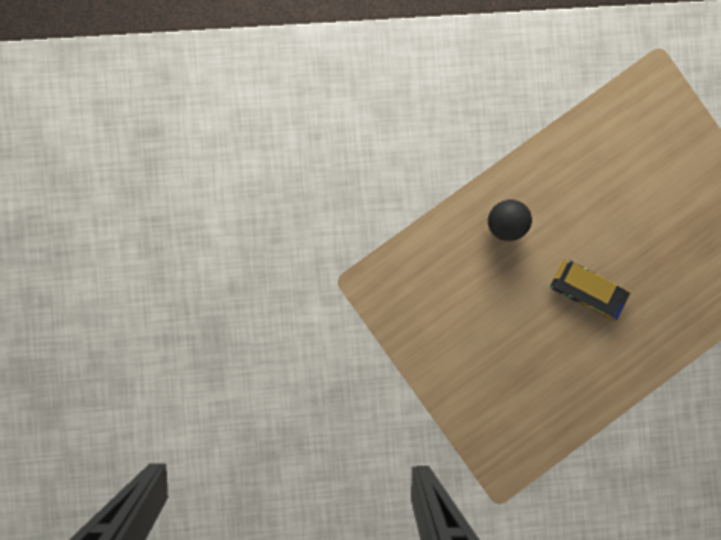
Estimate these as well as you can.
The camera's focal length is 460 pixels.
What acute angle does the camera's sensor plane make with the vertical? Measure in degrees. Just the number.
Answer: 84
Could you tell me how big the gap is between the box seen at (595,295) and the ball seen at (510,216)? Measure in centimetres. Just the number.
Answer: 5.7
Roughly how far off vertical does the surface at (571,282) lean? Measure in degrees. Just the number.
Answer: 90
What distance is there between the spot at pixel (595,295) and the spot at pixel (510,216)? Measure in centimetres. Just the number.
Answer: 13.2
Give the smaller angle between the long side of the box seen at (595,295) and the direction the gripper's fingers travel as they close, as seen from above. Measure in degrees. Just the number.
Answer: 27
